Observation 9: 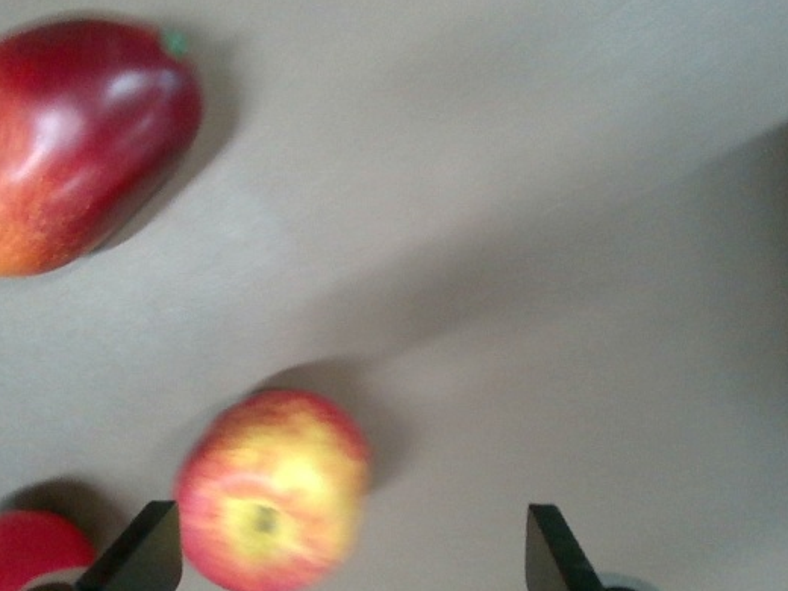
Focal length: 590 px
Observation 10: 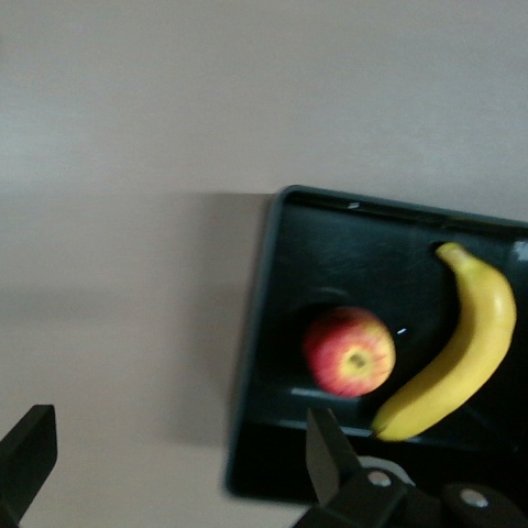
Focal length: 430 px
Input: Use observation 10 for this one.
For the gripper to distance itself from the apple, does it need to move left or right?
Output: Left.
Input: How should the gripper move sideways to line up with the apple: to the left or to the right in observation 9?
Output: Left.
